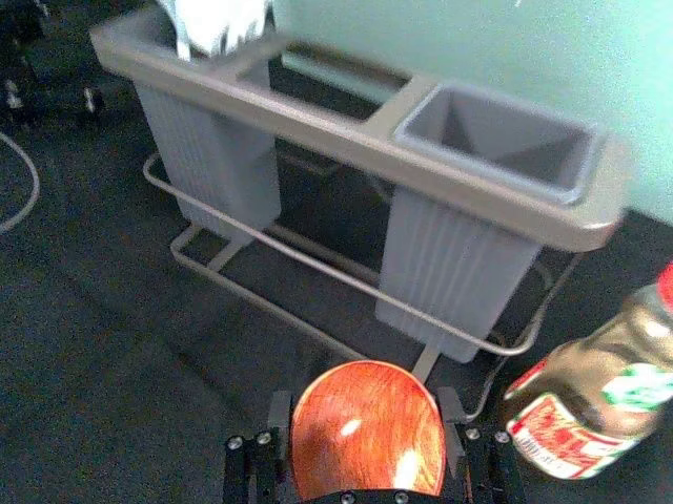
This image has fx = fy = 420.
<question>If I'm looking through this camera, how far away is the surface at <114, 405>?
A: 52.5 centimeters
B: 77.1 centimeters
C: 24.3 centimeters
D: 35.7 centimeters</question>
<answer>C</answer>
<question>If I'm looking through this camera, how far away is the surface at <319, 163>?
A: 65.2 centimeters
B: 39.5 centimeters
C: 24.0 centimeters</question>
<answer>B</answer>
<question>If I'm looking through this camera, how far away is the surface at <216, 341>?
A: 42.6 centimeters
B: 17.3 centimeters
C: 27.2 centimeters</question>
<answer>C</answer>
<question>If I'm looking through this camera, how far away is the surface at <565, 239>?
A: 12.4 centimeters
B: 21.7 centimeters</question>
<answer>A</answer>
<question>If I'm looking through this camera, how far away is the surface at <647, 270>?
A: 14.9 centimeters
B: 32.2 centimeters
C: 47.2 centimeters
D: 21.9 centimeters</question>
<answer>B</answer>
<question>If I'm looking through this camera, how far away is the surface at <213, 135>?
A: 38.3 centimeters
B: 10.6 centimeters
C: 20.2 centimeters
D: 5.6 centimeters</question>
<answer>C</answer>
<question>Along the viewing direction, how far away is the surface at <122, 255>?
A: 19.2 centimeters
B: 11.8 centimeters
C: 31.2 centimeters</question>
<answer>C</answer>
